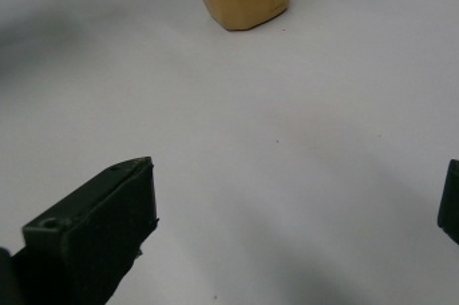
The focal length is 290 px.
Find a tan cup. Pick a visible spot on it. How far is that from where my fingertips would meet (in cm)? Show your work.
Where the fingertips would meet: at (290, 161), depth ≈ 11.2 cm
Tan cup: at (242, 4), depth ≈ 25.4 cm
Forward = object depth - fingertip depth = 25.4 - 11.2 = 14.2 cm
Right of the fingertips ≈ -3.0 cm
Down from the fingertips ≈ -12.9 cm
Straight-line distance = sqrt(forward^2 + right^2 + down^2) = sqrt(14.2^2 + (-3.0)^2 + (-12.9)^2) = 19.4 cm
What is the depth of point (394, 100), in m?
0.20
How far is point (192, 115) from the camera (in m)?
0.22
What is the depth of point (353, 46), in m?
0.24
